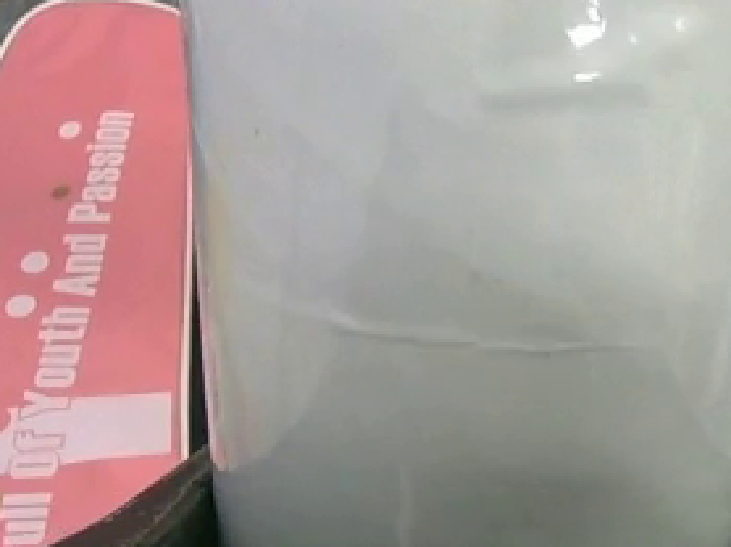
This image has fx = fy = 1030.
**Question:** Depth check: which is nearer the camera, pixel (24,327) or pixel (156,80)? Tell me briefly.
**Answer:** The nearer one is pixel (24,327).

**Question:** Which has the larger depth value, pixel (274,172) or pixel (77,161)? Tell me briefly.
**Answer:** Pixel (77,161), by depth.

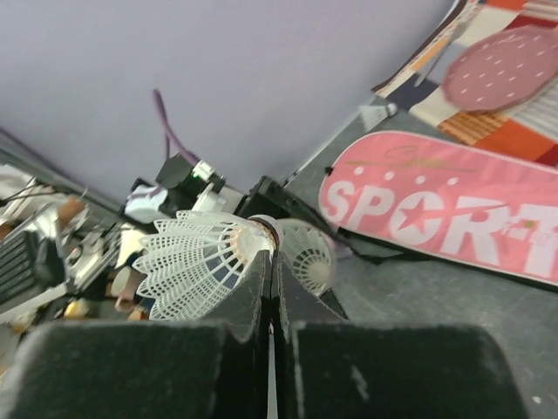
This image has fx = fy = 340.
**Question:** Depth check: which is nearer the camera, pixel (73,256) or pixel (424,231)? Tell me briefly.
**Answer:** The nearer one is pixel (424,231).

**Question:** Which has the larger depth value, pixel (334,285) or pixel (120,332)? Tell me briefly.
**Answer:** Pixel (334,285), by depth.

